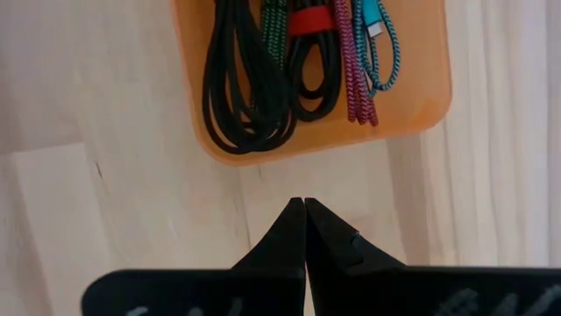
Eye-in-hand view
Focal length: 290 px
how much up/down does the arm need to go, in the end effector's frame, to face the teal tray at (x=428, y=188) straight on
This image doesn't seem to have a teal tray in it.
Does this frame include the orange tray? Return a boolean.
True
